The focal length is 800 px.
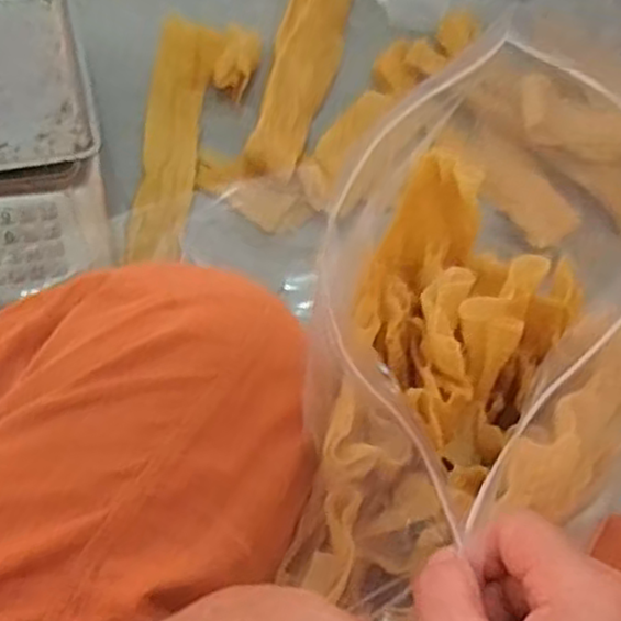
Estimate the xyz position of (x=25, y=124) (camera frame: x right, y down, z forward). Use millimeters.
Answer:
(-289, -187, 796)

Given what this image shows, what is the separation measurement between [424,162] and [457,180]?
2.2 cm

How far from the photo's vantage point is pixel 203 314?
40.1cm

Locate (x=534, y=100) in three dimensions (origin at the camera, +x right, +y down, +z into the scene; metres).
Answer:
(0.231, -0.219, 0.961)

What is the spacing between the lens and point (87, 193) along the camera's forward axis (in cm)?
80.9

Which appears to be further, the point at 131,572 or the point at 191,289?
the point at 191,289

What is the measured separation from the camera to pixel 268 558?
1.245ft

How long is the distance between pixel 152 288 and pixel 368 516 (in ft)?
0.55

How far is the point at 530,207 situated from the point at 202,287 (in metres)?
0.64

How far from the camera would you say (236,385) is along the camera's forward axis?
1.279 ft

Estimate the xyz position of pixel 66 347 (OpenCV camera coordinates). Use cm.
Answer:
(-12.8, 1.9, 40.4)

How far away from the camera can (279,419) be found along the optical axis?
396 millimetres

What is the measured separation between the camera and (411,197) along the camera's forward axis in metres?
0.48

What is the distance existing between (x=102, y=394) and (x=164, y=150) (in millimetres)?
595

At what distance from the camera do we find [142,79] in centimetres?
98.0

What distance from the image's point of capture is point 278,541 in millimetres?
386

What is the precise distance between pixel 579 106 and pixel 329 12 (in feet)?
0.99

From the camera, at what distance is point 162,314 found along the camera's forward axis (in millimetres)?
404

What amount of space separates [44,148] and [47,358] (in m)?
0.44
